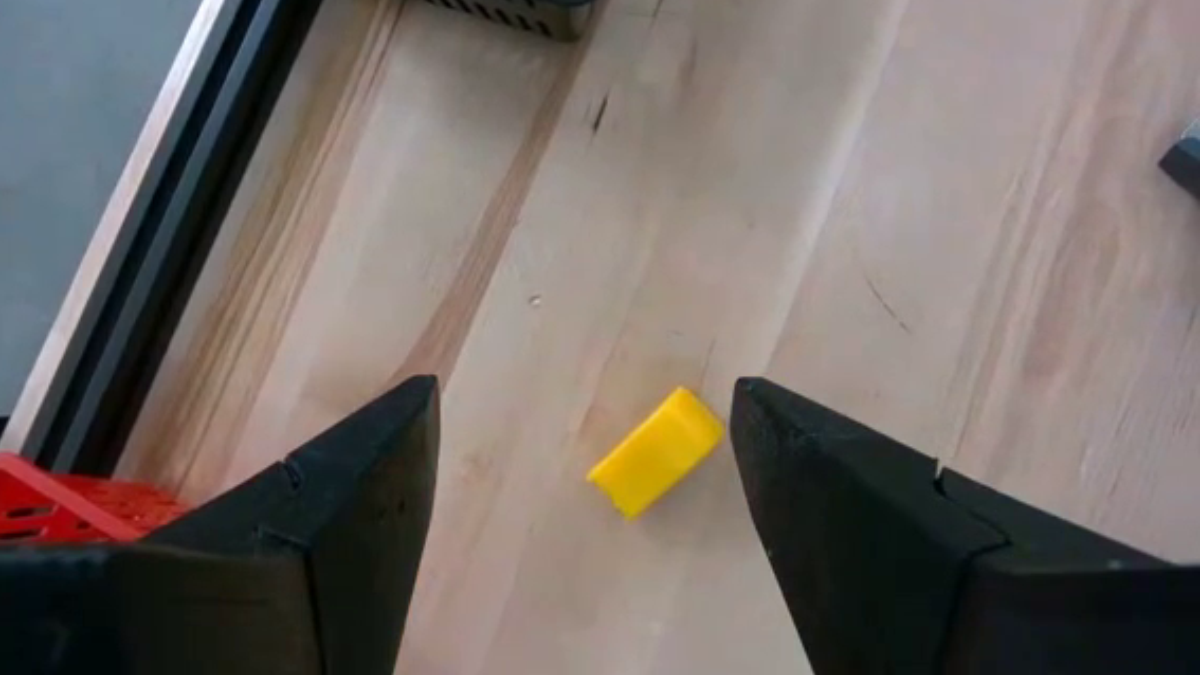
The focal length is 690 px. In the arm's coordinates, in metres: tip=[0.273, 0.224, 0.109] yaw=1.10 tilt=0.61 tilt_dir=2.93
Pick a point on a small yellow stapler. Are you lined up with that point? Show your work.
Small yellow stapler: at (655, 451)
Where the gripper would land if lowered vertically: (621, 441)
Offset right in the picture ≈ 0.009 m
Offset up in the picture ≈ -0.002 m
Picture right, in the arm's axes = (cos(yaw), sin(yaw)) = (cos(1.10), sin(1.10)) = (0.454, 0.891)
Picture up, in the arm's axes = (-sin(yaw), cos(yaw)) = (-0.891, 0.454)
Move = offset right * picture right + offset up * picture up = 0.009 * (0.454, 0.891) + (-0.002) * (-0.891, 0.454) = (0.006, 0.007) m
New position = tip + move = (0.273, 0.224) + (0.006, 0.007) = (0.279, 0.231) m
Length of the move = sqrt(0.006^2 + 0.007^2) = 0.009 m
Lined up (within 0.02 m)? 0.009 < 0.02, so yes
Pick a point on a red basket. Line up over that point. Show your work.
Red basket: at (34, 496)
Where the gripper would land if lowered vertically: (621, 441)
Offset right in the picture ≈ -0.155 m
Offset up in the picture ≈ -0.014 m
Picture right, in the arm's axes = (cos(yaw), sin(yaw)) = (cos(1.10), sin(1.10)) = (0.454, 0.891)
Picture up, in the arm's axes = (-sin(yaw), cos(yaw)) = (-0.891, 0.454)
Move = offset right * picture right + offset up * picture up = -0.155 * (0.454, 0.891) + (-0.014) * (-0.891, 0.454) = (-0.058, -0.144) m
New position = tip + move = (0.273, 0.224) + (-0.058, -0.144) = (0.215, 0.080) m
Length of the move = sqrt((-0.058)^2 + (-0.144)^2) = 0.155 m
Lined up before the move (within 0.02 m)? 0.155 >= 0.02, so no
